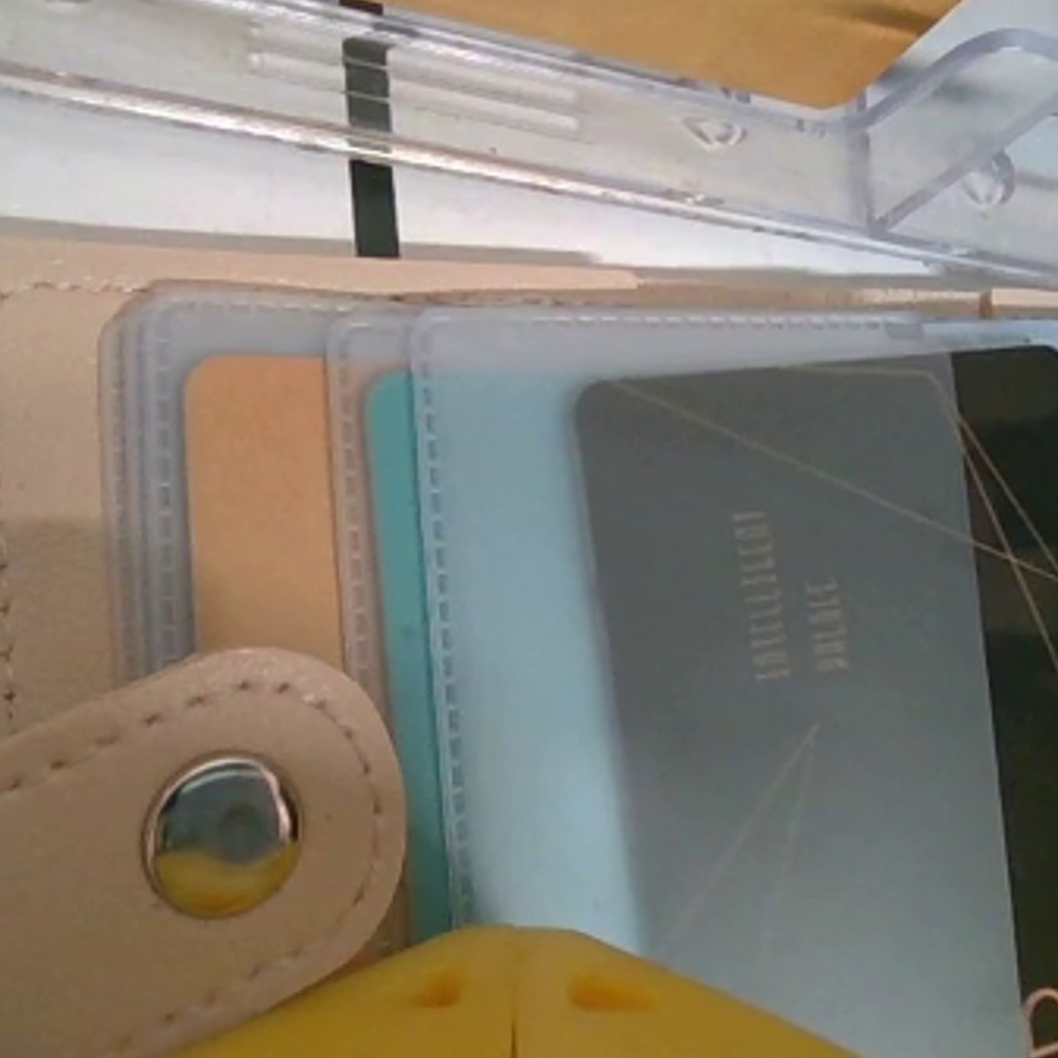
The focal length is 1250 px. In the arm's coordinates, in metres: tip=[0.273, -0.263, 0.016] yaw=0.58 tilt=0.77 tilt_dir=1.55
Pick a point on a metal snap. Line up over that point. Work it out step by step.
Metal snap: pixel (221, 846)
Where the gripper would land: (464, 970)
Offset right in the picture: about -0.023 m
Offset up in the picture: about 0.012 m
Picture right, in the arm's axes = (cos(yaw), sin(yaw)) = (cos(0.58), sin(0.58)) = (0.836, 0.548)
Picture up, in the arm's axes = (-sin(yaw), cos(yaw)) = (-0.548, 0.836)
Move = offset right * picture right + offset up * picture up = -0.023 * (0.836, 0.548) + 0.012 * (-0.548, 0.836) = (-0.026, -0.003) m
New position = tip + move = (0.273, -0.263) + (-0.026, -0.003) = (0.247, -0.266) m
Distance to move = sqrt((-0.026)^2 + (-0.003)^2) = 0.026 m
Already lined up (within 0.02 m)? 0.026 >= 0.02, so no
